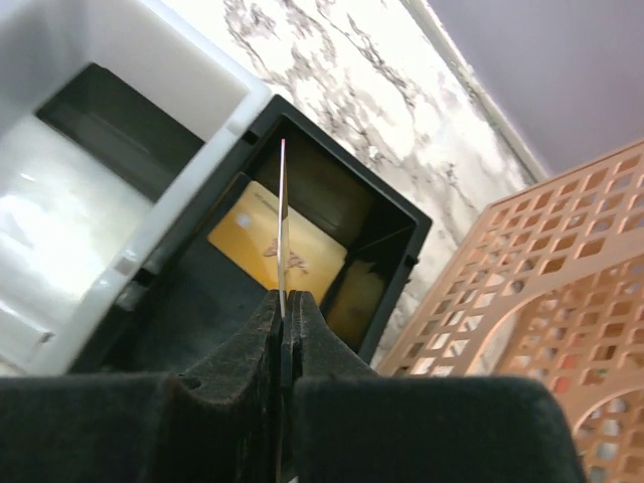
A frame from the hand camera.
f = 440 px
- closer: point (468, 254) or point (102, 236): point (102, 236)
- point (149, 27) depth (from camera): 0.23 meters
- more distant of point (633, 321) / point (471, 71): point (471, 71)
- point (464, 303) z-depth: 0.30 meters
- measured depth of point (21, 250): 0.23 meters
